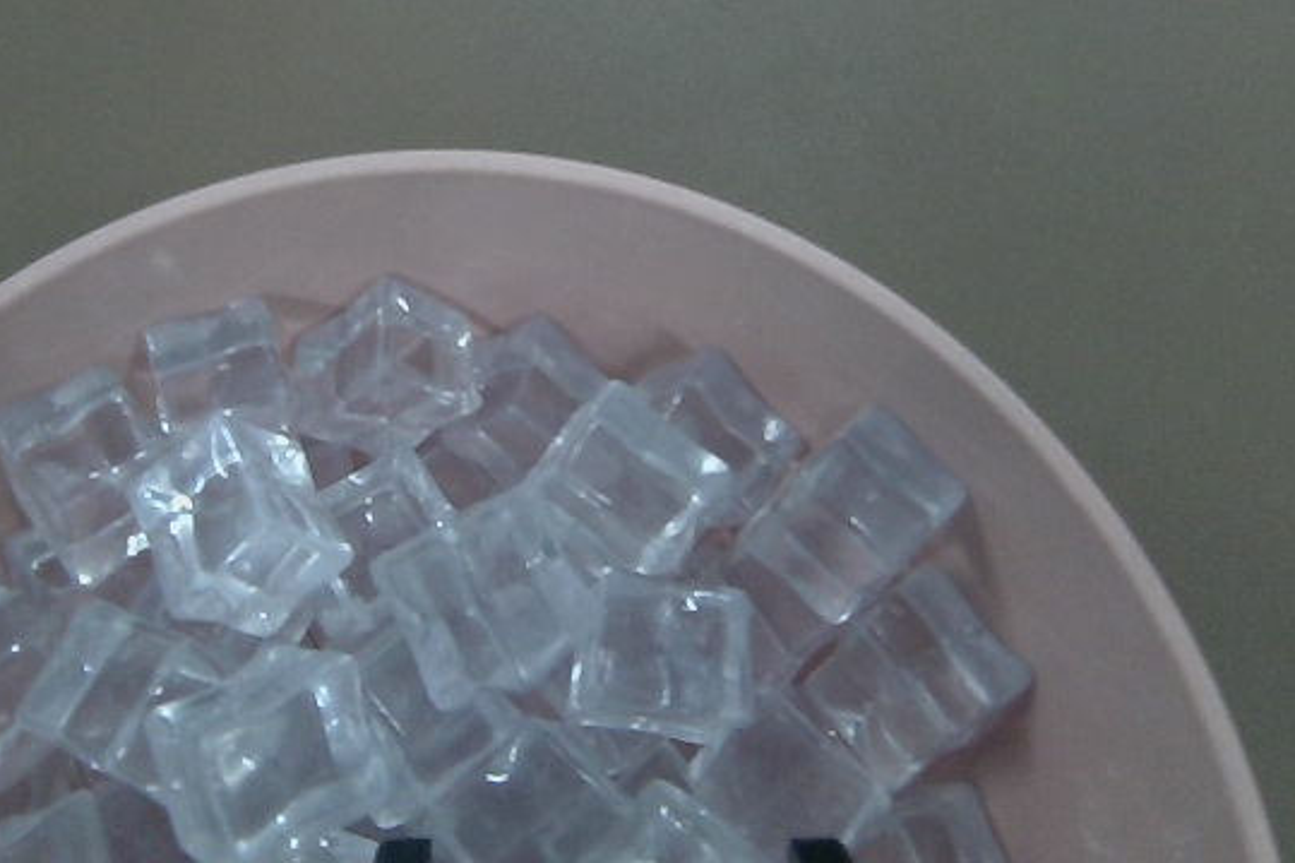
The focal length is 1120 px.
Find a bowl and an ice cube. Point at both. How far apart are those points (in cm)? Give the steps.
Bowl: at (1120, 765), depth: about 16.2 cm
Ice cube: at (918, 681), depth: about 17.2 cm
Offset in the image plane: about 2.8 cm
Depth offset = 17.2 - 16.2 = 1.0 cm
Distance = sqrt(offset in the image plane^2 + depth offset^2) = sqrt(2.8^2 + 1.0^2) = 3.0 cm
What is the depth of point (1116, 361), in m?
0.258
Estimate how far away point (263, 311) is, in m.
0.182
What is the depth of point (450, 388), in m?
0.189
